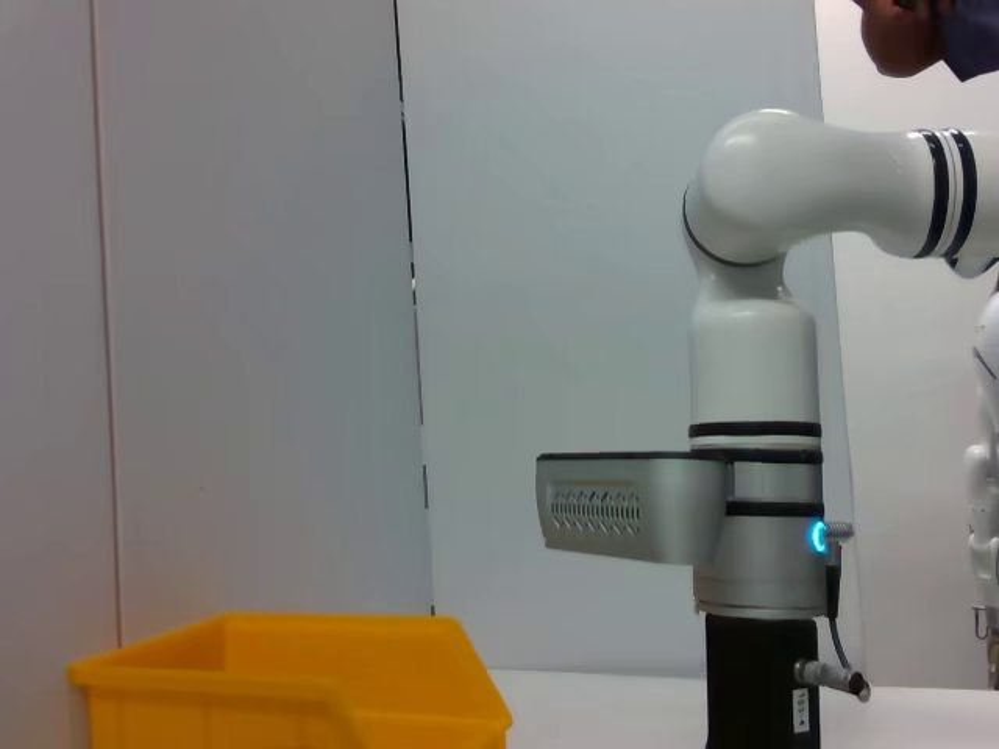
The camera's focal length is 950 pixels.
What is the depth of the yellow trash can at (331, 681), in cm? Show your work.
Physical span: about 24.1 cm
Edges: (72, 681), (490, 681)
Apparent span = 490 - 72 = 418 px
Depth = focal length * physical span / apparent span = 950 * 24.1 / 418 = 54.8 cm
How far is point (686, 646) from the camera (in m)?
0.87
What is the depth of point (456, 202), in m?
0.96
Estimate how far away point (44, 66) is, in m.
0.56
